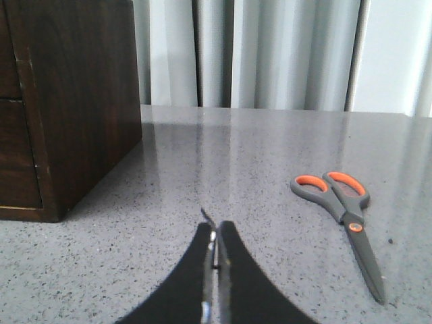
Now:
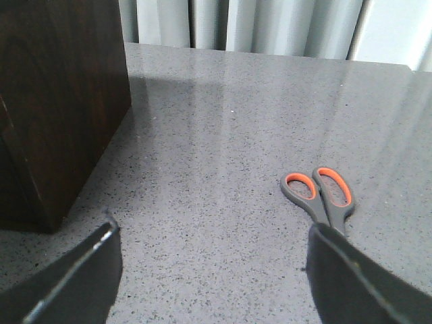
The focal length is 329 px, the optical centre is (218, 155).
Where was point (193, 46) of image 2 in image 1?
[200, 106]
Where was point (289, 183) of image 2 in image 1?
[299, 184]
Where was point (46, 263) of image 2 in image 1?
[45, 243]
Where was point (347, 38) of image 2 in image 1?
[342, 91]
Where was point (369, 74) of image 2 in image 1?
[368, 118]
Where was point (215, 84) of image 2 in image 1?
[222, 126]
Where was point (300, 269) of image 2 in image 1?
[319, 247]
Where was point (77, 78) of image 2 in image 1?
[96, 80]
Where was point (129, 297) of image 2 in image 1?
[132, 268]
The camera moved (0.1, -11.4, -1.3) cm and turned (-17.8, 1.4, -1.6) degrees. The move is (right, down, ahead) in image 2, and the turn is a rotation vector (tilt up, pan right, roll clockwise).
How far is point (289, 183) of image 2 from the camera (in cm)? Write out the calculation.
In image 1: (299, 184)
Lens distortion: small
With the camera's turn undone = (299, 184) rotated by (17.8, -1.4, 1.6) degrees = (293, 83)
Parallax in y = 83 - 183 = -100 px
Pixels from centre = 83 - 155 = -72 px
Depth = (focal length × move down - pixels from centre × move ahead) / parallax = (329 × (-11.4) - (-72) × (-1.3)) / (-100) = (-3750.6 - 93.6) / (-100) = -3844.2 / (-100) = 38.4 cm
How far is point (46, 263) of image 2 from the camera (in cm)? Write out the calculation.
In image 1: (45, 243)
Lens distortion: small
With the camera's turn undone = (45, 243) rotated by (17.8, -1.4, 1.6) degrees = (39, 134)
Parallax in y = 134 - 263 = -129 px
Pixels from centre = 134 - 155 = -21 px
Depth = (focal length × move down - pixels from centre × move ahead) / parallax = (329 × (-11.4) - (-21) × (-1.3)) / (-129) = (-3750.6 - 27.3) / (-129) = -3777.9 / (-129) = 29.3 cm
